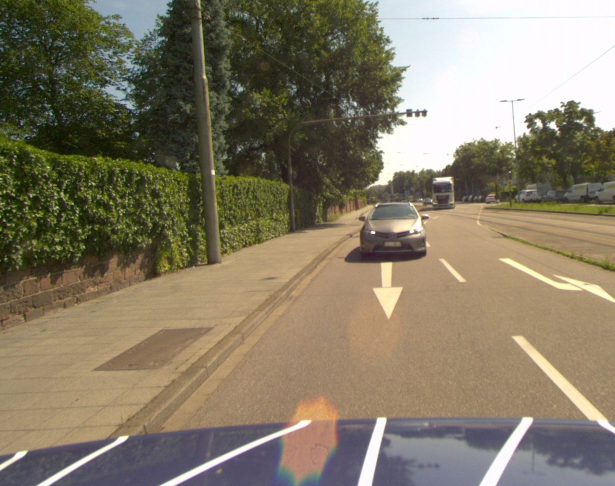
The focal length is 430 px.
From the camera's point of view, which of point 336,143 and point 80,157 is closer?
point 80,157

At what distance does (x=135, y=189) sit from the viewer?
843cm

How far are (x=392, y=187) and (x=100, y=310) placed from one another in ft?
172

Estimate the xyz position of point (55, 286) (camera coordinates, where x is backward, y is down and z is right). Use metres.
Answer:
(-7.20, 0.59, -3.59)

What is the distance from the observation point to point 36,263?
6633mm

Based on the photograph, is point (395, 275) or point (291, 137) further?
point (291, 137)

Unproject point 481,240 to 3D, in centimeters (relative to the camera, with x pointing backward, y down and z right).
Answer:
(-1528, -5, 659)

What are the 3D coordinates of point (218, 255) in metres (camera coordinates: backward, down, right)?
(-12.84, 0.31, -2.33)

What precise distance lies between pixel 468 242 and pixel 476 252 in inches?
110

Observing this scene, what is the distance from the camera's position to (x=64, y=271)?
7.31 m

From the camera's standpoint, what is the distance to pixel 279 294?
795 centimetres

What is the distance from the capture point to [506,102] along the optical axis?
36.9 metres

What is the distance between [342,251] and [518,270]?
21.8ft

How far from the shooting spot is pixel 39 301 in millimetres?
6908

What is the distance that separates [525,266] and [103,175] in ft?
28.2

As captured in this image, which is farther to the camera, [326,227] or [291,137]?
[326,227]

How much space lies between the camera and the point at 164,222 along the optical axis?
32.7 feet

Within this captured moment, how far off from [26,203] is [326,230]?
17.2m

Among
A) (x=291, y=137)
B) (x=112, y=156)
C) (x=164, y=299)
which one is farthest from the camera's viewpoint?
(x=291, y=137)

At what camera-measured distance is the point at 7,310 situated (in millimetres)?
6422

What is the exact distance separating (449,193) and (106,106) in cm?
3902

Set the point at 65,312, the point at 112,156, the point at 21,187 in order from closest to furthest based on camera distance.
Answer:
1. the point at 21,187
2. the point at 65,312
3. the point at 112,156

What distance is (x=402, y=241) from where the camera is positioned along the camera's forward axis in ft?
37.5
